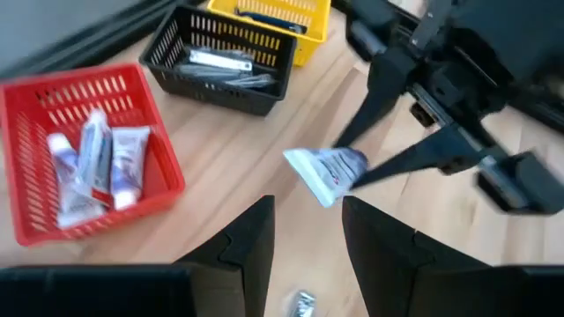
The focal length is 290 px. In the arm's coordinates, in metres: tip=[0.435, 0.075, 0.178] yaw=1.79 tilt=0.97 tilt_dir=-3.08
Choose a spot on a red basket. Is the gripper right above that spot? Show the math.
Red basket: at (48, 102)
Spot straight below the gripper: (252, 293)
Gap right in the picture ~ -0.207 m
Gap up in the picture ~ 0.150 m
Picture right, in the arm's axes = (cos(yaw), sin(yaw)) = (cos(1.79), sin(1.79)) = (-0.217, 0.976)
Picture up, in the arm's axes = (-sin(yaw), cos(yaw)) = (-0.976, -0.217)
Move = gap right * picture right + gap up * picture up = -0.207 * (-0.217, 0.976) + 0.150 * (-0.976, -0.217) = (-0.101, -0.235) m
Goal = tip + move = (0.435, 0.075) + (-0.101, -0.235) = (0.334, -0.160) m
Length of the move = sqrt((-0.101)**2 + (-0.235)**2) = 0.256 m
Lined up (within 0.02 m)? 0.256 >= 0.02, so no
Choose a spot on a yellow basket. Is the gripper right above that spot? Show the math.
Yellow basket: at (304, 17)
Spot straight below the gripper: (252, 293)
Gap right in the picture ~ 0.050 m
Gap up in the picture ~ 0.383 m
Picture right, in the arm's axes = (cos(yaw), sin(yaw)) = (cos(1.79), sin(1.79)) = (-0.217, 0.976)
Picture up, in the arm's axes = (-sin(yaw), cos(yaw)) = (-0.976, -0.217)
Move = gap right * picture right + gap up * picture up = 0.050 * (-0.217, 0.976) + 0.383 * (-0.976, -0.217) = (-0.385, -0.034) m
Goal = tip + move = (0.435, 0.075) + (-0.385, -0.034) = (0.050, 0.041) m
Length of the move = sqrt((-0.385)**2 + (-0.034)**2) = 0.386 m
Lined up (within 0.02 m)? 0.386 >= 0.02, so no
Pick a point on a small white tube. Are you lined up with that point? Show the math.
Small white tube: at (129, 136)
Spot straight below the gripper: (252, 293)
Gap right in the picture ~ -0.134 m
Gap up in the picture ~ 0.133 m
Picture right, in the arm's axes = (cos(yaw), sin(yaw)) = (cos(1.79), sin(1.79)) = (-0.217, 0.976)
Picture up, in the arm's axes = (-sin(yaw), cos(yaw)) = (-0.976, -0.217)
Move = gap right * picture right + gap up * picture up = -0.134 * (-0.217, 0.976) + 0.133 * (-0.976, -0.217) = (-0.101, -0.160) m
Goal = tip + move = (0.435, 0.075) + (-0.101, -0.160) = (0.334, -0.085) m
Length of the move = sqrt((-0.101)**2 + (-0.160)**2) = 0.189 m
Lined up (within 0.02 m)? 0.189 >= 0.02, so no
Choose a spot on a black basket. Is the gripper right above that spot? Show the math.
Black basket: at (195, 27)
Spot straight below the gripper: (252, 293)
Gap right in the picture ~ -0.098 m
Gap up in the picture ~ 0.295 m
Picture right, in the arm's axes = (cos(yaw), sin(yaw)) = (cos(1.79), sin(1.79)) = (-0.217, 0.976)
Picture up, in the arm's axes = (-sin(yaw), cos(yaw)) = (-0.976, -0.217)
Move = gap right * picture right + gap up * picture up = -0.098 * (-0.217, 0.976) + 0.295 * (-0.976, -0.217) = (-0.267, -0.160) m
Goal = tip + move = (0.435, 0.075) + (-0.267, -0.160) = (0.168, -0.085) m
Length of the move = sqrt((-0.267)**2 + (-0.160)**2) = 0.311 m
Lined up (within 0.02 m)? 0.311 >= 0.02, so no
